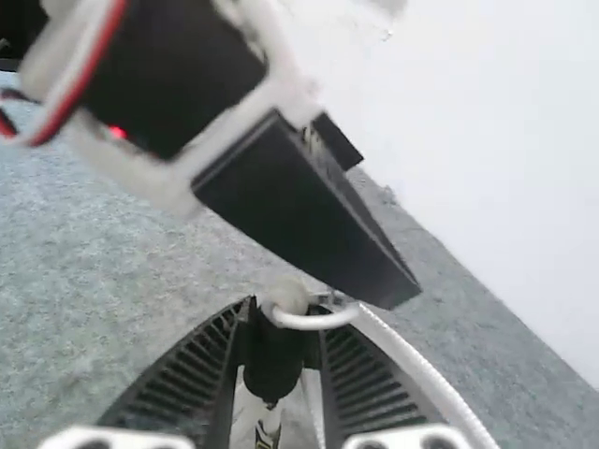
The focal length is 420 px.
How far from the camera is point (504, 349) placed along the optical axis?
0.395 metres

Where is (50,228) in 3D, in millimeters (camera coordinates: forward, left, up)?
(317, 193, -3)

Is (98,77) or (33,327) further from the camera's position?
(33,327)

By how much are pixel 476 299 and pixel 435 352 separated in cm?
10.8

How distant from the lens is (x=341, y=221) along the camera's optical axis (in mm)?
97

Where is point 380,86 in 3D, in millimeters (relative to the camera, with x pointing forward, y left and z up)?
(565, -97, 185)

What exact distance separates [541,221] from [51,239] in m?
0.450

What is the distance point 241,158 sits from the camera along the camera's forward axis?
8.3 cm

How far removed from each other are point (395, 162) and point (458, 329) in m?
0.243

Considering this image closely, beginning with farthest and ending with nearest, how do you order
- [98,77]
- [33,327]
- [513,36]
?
[513,36] > [33,327] > [98,77]

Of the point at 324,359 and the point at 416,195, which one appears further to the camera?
the point at 416,195

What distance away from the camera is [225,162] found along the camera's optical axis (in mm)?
84

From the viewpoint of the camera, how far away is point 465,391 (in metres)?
0.340

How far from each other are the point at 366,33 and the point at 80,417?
54.9cm

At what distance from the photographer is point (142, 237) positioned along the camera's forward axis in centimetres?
34.2

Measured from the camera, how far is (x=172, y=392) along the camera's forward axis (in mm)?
86

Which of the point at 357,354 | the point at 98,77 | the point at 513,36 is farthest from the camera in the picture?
the point at 513,36

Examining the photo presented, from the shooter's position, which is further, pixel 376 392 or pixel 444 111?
pixel 444 111

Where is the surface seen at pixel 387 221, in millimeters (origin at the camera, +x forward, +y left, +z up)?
(490, -93, 4)

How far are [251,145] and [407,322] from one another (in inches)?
12.82

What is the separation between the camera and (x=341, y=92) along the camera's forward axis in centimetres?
61.4

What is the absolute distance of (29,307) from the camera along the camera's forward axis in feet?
0.880
